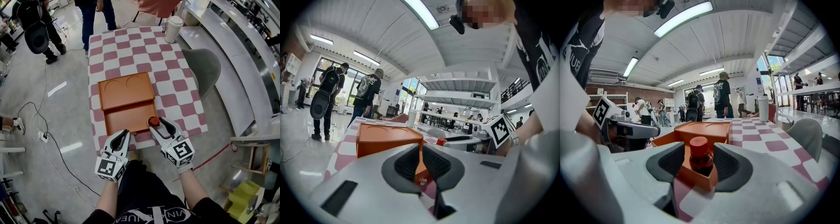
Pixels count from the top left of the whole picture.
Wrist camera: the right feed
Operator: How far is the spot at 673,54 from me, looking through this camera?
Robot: 6.1 ft
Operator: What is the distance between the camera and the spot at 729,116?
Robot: 4.1 ft
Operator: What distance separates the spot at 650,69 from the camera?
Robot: 7.6 ft
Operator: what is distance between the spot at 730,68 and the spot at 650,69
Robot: 13.6 ft
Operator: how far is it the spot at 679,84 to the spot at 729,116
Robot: 14.4 ft
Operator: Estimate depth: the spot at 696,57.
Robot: 7.2 ft
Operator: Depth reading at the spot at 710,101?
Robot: 14.7 ft
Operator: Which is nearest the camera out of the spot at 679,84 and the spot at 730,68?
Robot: The spot at 730,68
